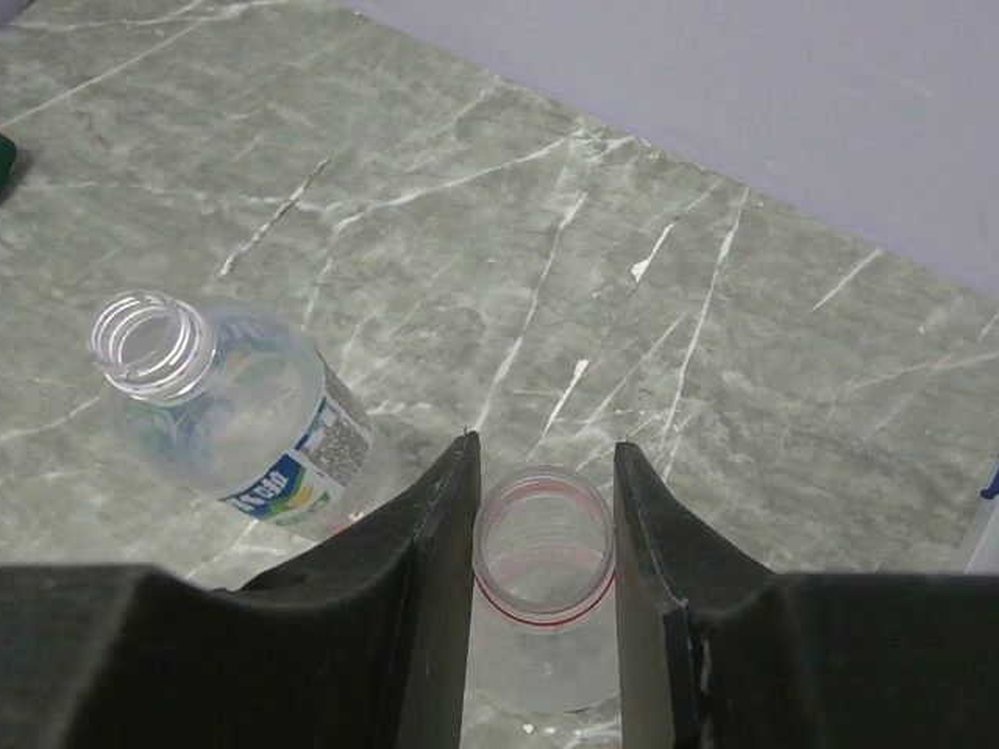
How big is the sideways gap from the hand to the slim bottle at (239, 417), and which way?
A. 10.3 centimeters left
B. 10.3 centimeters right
A
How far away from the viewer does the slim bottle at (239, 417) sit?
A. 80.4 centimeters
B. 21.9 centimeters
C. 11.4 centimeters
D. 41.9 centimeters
B
